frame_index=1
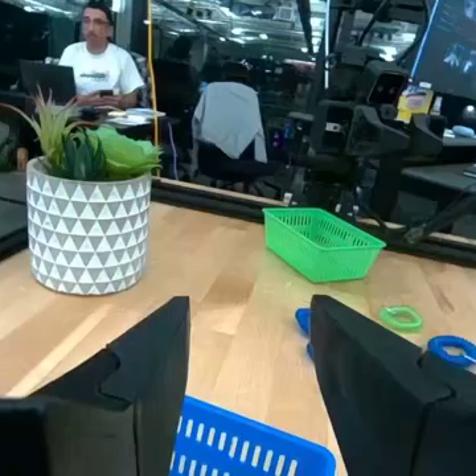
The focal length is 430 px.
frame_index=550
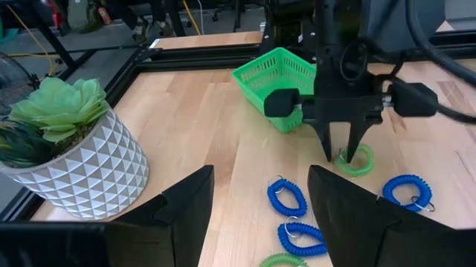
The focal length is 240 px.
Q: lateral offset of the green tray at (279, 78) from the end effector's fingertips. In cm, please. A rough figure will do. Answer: right by 7 cm
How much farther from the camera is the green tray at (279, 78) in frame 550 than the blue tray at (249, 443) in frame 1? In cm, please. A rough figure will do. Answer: 24 cm
